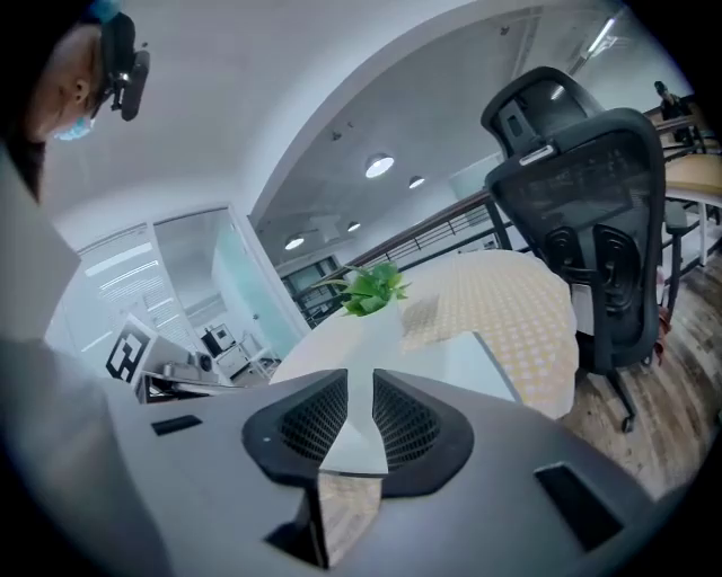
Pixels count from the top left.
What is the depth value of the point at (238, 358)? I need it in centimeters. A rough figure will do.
Roughly 337 cm.
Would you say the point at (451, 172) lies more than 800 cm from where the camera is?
No.
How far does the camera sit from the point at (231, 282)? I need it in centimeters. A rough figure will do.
Roughly 248 cm.
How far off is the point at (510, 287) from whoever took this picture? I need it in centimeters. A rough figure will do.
Roughly 31 cm.
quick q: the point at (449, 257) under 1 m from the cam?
Yes.
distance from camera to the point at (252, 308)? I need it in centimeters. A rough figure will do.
Roughly 234 cm.
